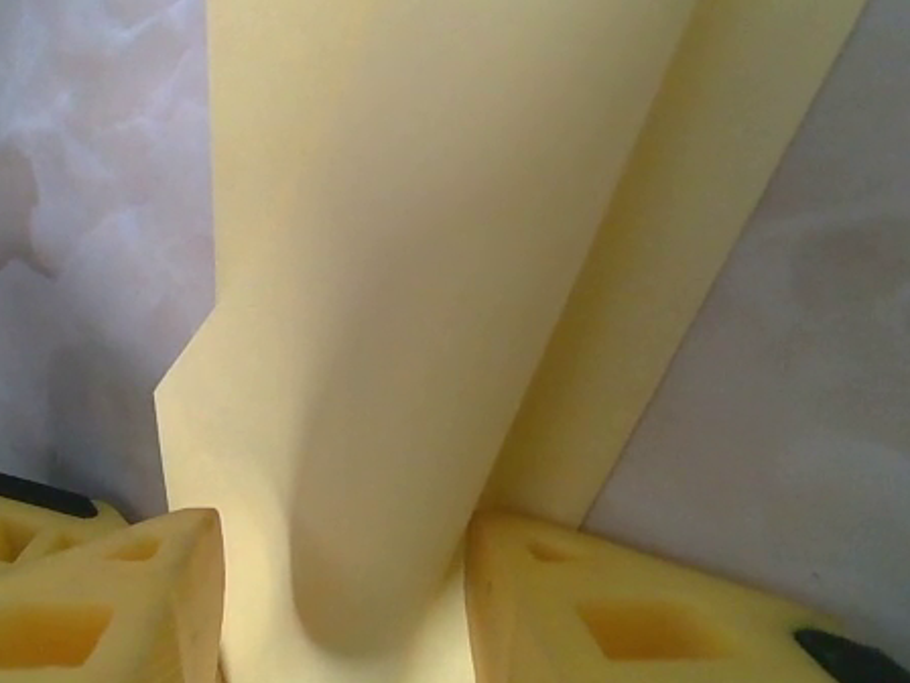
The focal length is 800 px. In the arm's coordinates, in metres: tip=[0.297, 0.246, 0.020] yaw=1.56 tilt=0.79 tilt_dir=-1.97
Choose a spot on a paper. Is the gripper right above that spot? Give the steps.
Paper: at (338, 407)
Where the gripper would land: (355, 548)
Offset right in the picture ≈ -0.002 m
Offset up in the picture ≈ 0.017 m
Picture right, in the arm's axes = (cos(yaw), sin(yaw)) = (cos(1.56), sin(1.56)) = (0.011, 1.000)
Picture up, in the arm's axes = (-sin(yaw), cos(yaw)) = (-1.000, 0.011)
Move = offset right × picture right + offset up × picture up = -0.002 × (0.011, 1.000) + 0.017 × (-1.000, 0.011) = (-0.017, -0.002) m
New position = tip + move = (0.297, 0.246) + (-0.017, -0.002) = (0.280, 0.244) m
Distance to move = √((-0.017)² + (-0.002)²) = 0.017 m
Lined up (within 0.02 m)? 0.017 < 0.02, so yes
